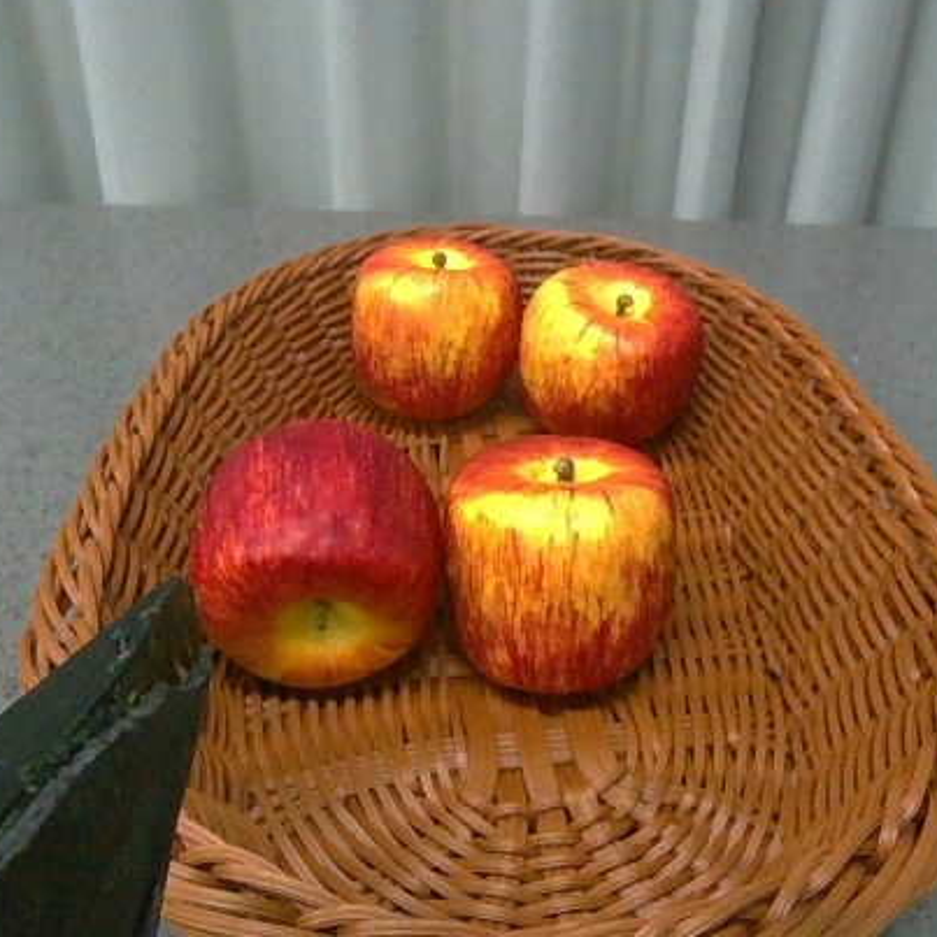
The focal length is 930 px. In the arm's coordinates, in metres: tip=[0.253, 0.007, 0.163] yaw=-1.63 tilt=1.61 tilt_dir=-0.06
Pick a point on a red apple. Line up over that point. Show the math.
Red apple: at (435, 303)
Where the gripper would land: below the picture
Error right in the picture ≈ -0.025 m
Error up in the picture ≈ 0.253 m
Picture right, in the arm's axes = (cos(yaw), sin(yaw)) = (cos(-1.63), sin(-1.63)) = (-0.059, -0.998)
Picture up, in the arm's axes = (-sin(yaw), cos(yaw)) = (0.998, -0.059)
Move = error right × picture right + error up × picture up = -0.025 × (-0.059, -0.998) + 0.253 × (0.998, -0.059) = (0.254, 0.010) m
Goal = tip + move = (0.253, 0.007) + (0.254, 0.010) = (0.507, 0.017) m
Distance to move = √(0.254² + 0.010²) = 0.254 m
Lined up already (within 0.02 m)? 0.254 ≥ 0.02, so no
